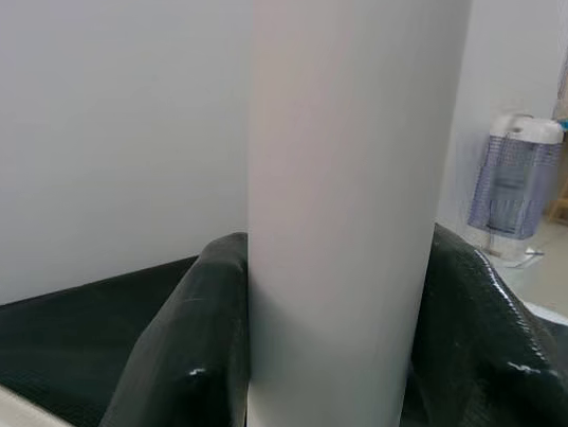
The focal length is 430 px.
The surface at x=259, y=185 lies at roughly 0.069 m from the camera.
The surface at x=442, y=308 is at a depth of 0.069 m.
The picture puts the surface at x=309, y=51 at a depth of 0.060 m.
Measured in 3D, the distance from the surface at x=259, y=185 to the surface at x=295, y=219 is 0.009 m.
The distance between the lens and the surface at x=295, y=219 is 0.065 m.
The depth of the surface at x=343, y=188 is 0.062 m.
